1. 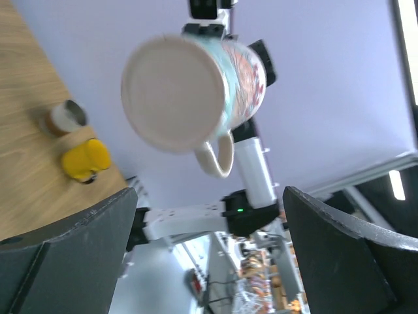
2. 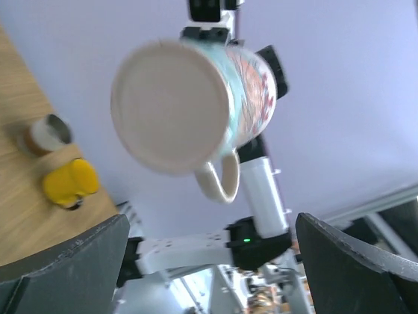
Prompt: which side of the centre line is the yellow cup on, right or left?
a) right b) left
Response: b

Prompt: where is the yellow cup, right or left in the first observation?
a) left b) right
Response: a

